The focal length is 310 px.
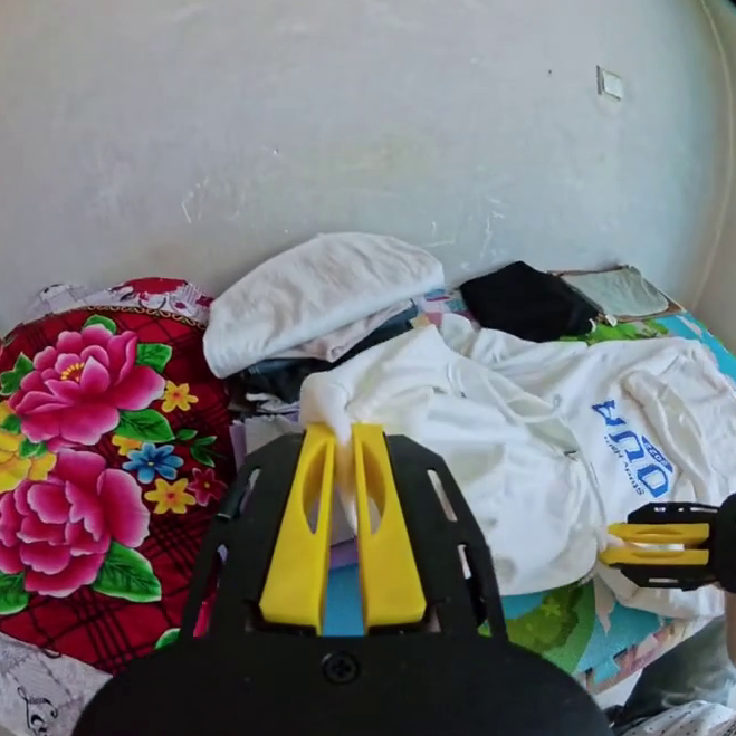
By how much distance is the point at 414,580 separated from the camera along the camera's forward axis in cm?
6.0

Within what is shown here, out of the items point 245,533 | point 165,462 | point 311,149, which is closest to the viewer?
point 245,533

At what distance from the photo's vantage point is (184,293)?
27.36 inches

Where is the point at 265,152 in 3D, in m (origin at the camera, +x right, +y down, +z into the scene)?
(-0.236, -0.531, 0.652)

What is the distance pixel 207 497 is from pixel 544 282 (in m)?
0.97

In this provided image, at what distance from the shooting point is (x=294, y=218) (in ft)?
2.54

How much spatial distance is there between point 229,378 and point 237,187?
0.49m

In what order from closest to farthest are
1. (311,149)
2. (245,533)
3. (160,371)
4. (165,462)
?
(245,533) < (165,462) < (160,371) < (311,149)

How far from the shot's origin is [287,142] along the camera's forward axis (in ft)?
2.13

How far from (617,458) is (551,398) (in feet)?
0.54

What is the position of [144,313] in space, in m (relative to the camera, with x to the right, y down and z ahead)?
(-0.478, -0.135, 0.579)

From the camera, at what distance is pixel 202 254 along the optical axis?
2.499 ft

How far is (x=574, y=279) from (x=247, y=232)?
3.420 ft

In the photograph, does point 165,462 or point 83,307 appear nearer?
point 165,462

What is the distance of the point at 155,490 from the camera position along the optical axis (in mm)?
370

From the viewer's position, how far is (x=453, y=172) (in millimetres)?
770

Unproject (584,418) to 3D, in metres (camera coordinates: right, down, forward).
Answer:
(0.409, 0.080, 0.510)

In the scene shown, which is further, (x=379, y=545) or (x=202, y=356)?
(x=202, y=356)

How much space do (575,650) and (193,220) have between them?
112.9 cm

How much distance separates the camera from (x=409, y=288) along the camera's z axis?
21.68 inches

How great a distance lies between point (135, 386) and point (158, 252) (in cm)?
45.3

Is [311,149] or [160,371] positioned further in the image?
[311,149]

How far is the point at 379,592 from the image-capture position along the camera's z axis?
5.7 centimetres
